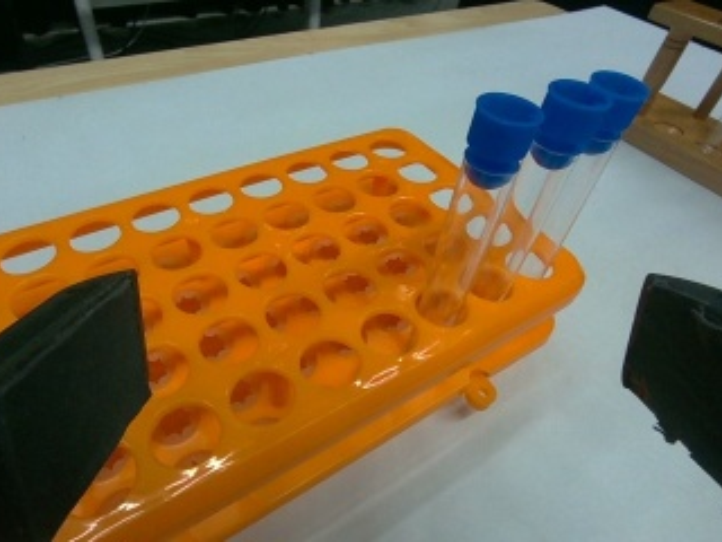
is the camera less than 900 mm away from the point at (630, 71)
yes

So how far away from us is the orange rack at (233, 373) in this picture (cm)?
Roughly 14.1 cm from the viewpoint.

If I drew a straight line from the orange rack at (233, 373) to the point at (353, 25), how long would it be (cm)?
About 48.4 cm, straight-line.

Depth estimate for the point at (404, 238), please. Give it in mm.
About 191 mm.

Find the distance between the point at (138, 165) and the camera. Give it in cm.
It's 28.4 cm away.

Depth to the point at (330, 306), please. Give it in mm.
Approximately 163 mm.

